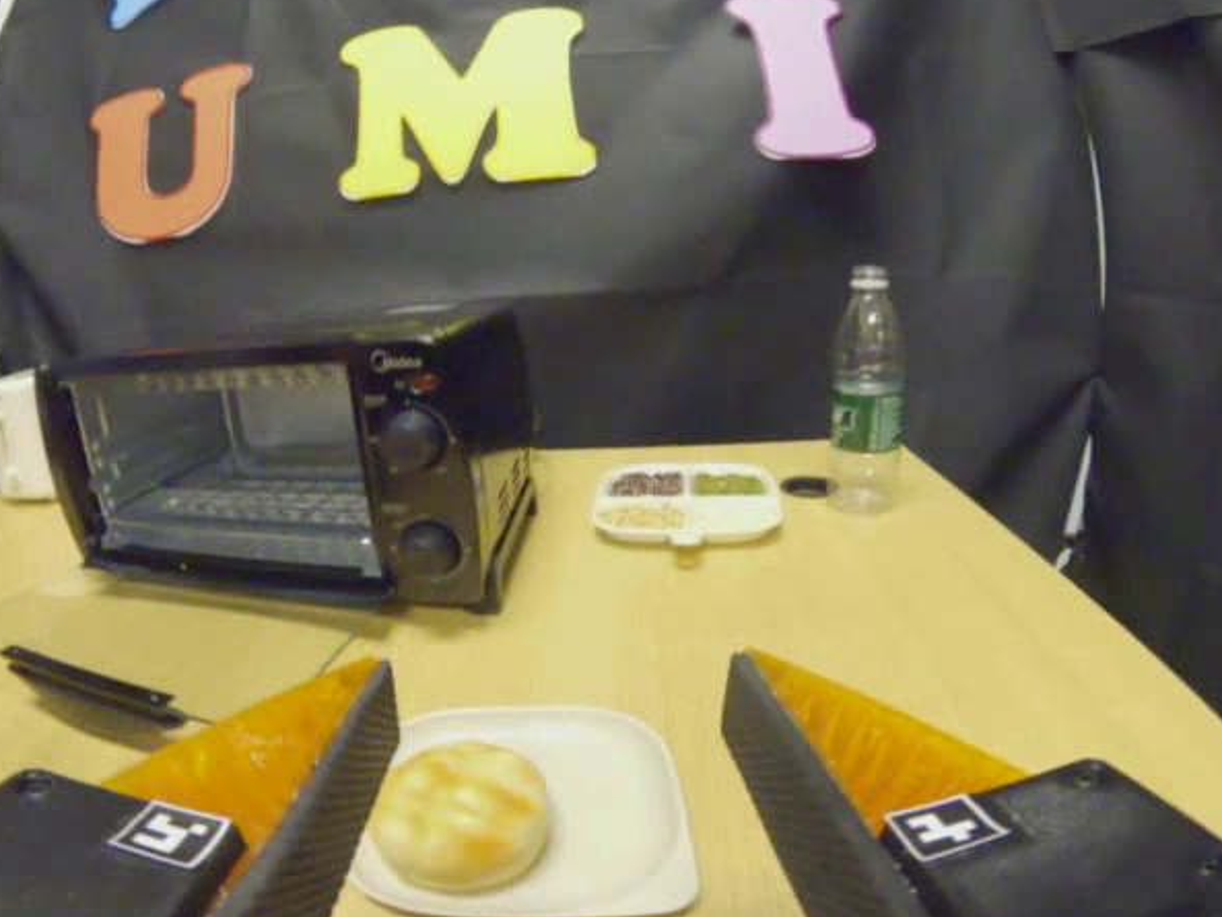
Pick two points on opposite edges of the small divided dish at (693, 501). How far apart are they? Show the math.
Physical size ≈ 15.8 cm
Edge pixels: (592, 505), (782, 505)
Size in pixels = 782 - 592 = 190 px
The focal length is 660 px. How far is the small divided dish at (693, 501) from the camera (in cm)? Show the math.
Depth = focal length · physical size / size in pixels = 660 · 15.8 / 190 = 54.9 cm
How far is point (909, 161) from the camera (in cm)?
73.5
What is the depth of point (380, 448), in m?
0.378
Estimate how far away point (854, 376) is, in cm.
49.0
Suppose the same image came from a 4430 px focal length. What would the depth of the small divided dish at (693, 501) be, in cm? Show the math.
Depth = focal length · physical size / size in pixels = 4430 · 15.8 / 190 = 368.4 cm
